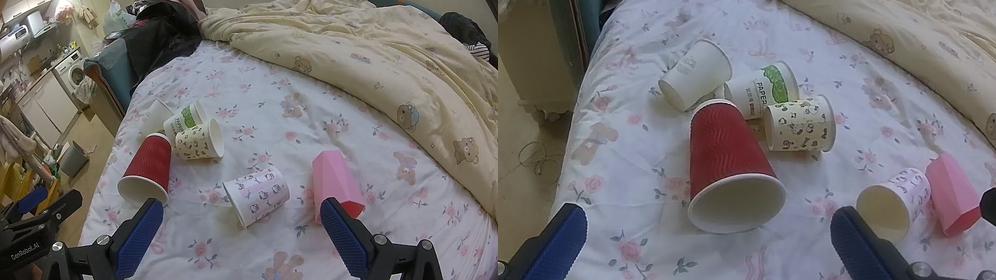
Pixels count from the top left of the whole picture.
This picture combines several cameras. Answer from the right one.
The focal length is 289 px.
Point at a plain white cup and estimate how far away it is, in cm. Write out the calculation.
Location: (694, 82)
Edges: (671, 104), (723, 51)
Size in the image = √((723 − 671)² + (104 − 51)²) = 74 px
Physical size ≈ 9.7 cm
Depth = focal length × physical size ÷ size in the image = 289 × 9.7 ÷ 74 = 37.9 cm
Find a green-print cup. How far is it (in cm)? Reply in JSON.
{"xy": [764, 89], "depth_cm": 34.5}
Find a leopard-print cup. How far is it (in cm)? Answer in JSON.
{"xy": [800, 124], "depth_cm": 30.7}
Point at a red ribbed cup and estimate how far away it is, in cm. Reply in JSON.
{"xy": [727, 167], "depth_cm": 23.2}
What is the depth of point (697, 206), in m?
0.24
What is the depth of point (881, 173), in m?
0.32
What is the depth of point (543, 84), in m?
0.83
